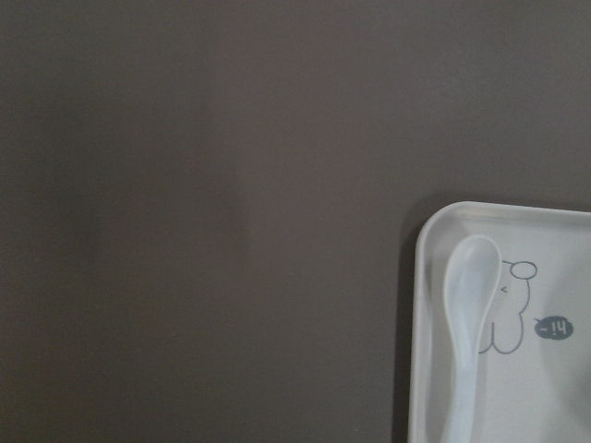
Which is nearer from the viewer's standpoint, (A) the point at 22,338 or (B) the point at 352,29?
(A) the point at 22,338

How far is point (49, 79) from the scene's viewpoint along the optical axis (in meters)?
0.263

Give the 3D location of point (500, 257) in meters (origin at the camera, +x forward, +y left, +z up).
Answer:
(0.267, -0.127, -0.022)

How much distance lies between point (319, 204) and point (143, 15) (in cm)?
16.4

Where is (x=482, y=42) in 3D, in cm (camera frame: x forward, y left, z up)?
(29.6, -12.9, 12.5)

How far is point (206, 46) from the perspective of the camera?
0.275 m

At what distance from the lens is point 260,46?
279 millimetres

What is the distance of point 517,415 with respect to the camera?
28.6 centimetres

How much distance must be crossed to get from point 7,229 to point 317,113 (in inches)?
8.01

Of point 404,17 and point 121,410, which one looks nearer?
point 121,410

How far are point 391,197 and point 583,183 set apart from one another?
0.139 m

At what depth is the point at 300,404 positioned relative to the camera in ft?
0.893

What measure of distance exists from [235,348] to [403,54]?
0.729ft

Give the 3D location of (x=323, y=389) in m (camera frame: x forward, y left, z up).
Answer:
(0.274, -0.018, -0.107)

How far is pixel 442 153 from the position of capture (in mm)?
289

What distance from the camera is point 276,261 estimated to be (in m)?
0.274

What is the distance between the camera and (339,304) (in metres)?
0.278

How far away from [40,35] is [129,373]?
21.6cm

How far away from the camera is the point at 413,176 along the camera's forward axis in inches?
11.28

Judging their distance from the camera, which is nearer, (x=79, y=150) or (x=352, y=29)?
(x=79, y=150)

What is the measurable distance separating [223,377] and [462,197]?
19.5 cm
